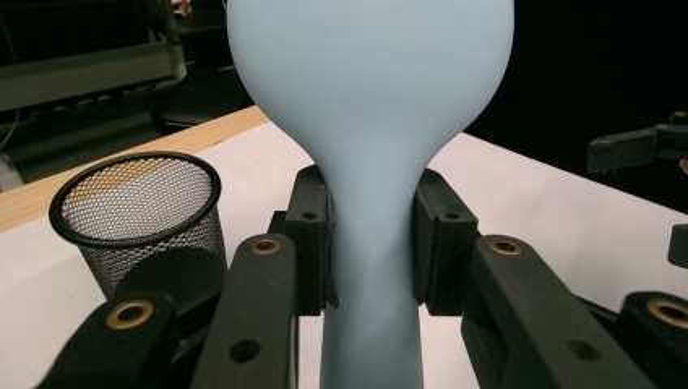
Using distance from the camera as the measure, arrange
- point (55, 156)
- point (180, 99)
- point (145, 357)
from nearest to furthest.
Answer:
point (145, 357) < point (180, 99) < point (55, 156)

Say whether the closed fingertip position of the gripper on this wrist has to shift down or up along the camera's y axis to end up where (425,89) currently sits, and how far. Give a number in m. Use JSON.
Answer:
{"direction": "up", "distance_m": 0.030}

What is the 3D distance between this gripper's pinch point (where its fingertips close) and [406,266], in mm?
27

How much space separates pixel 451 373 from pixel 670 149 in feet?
0.679

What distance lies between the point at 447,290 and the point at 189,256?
167 millimetres

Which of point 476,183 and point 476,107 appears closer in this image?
point 476,107

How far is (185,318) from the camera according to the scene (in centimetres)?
6.5

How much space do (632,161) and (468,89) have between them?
9.58 inches

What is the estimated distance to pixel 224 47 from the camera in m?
2.055

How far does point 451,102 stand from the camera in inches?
3.05

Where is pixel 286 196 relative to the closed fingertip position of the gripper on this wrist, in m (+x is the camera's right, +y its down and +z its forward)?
(-0.069, -0.005, 0.254)

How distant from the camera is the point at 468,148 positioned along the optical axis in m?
0.477

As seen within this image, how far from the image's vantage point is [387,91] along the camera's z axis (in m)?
0.075

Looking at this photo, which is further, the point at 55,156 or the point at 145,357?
the point at 55,156

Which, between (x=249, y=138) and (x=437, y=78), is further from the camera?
(x=249, y=138)

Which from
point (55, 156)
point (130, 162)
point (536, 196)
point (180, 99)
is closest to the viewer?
point (130, 162)

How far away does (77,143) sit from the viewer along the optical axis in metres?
1.556

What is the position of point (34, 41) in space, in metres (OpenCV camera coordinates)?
(-1.258, -0.625, 1.425)

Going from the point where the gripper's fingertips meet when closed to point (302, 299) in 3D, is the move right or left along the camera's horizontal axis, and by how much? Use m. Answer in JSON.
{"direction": "left", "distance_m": 0.019}

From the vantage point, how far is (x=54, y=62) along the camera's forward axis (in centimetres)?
132.2

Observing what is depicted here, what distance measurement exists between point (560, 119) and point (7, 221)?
765 mm

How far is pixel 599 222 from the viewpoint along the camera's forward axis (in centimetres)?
37.3

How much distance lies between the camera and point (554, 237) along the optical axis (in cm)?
35.1

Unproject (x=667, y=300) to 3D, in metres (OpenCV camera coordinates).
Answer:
(0.058, 0.019, 0.062)

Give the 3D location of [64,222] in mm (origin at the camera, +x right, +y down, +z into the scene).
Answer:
(-147, 15, 183)

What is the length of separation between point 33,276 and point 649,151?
1.506 ft

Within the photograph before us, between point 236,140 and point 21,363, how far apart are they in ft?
0.966
